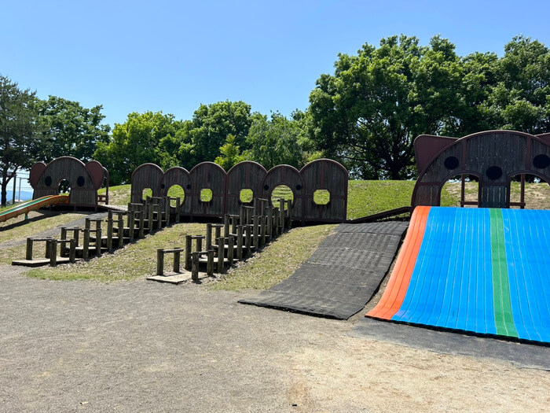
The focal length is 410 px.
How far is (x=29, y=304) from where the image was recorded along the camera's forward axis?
26.7 feet

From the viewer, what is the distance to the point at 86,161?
48125 mm

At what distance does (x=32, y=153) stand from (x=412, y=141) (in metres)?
36.6

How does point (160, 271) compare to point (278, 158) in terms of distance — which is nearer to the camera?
point (160, 271)

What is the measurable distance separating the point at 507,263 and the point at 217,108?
47.0 meters

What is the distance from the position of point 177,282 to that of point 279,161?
27.6 m

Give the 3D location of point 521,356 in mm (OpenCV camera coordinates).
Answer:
(3572, 2176, 5941)

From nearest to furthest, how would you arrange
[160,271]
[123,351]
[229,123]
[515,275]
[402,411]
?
1. [402,411]
2. [123,351]
3. [515,275]
4. [160,271]
5. [229,123]

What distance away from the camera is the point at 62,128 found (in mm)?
45781

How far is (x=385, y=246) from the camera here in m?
12.0

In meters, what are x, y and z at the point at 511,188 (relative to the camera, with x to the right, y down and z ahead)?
(13.25, -1.01, 22.92)

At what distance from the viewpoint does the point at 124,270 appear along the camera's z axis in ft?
40.1

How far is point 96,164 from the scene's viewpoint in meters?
23.9

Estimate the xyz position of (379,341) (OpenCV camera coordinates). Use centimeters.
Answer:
(164, 212, 642)

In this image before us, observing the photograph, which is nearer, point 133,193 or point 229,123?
point 133,193

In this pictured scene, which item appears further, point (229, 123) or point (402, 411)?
point (229, 123)

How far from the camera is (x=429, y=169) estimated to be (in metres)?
16.3

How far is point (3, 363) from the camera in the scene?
5055 mm

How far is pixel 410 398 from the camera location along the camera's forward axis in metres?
4.38

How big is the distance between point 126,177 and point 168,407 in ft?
151

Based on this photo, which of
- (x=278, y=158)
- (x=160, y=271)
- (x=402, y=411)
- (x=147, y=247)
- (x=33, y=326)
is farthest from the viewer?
(x=278, y=158)

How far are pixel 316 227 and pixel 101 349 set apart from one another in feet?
35.7

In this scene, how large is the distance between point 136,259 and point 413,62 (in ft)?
97.2
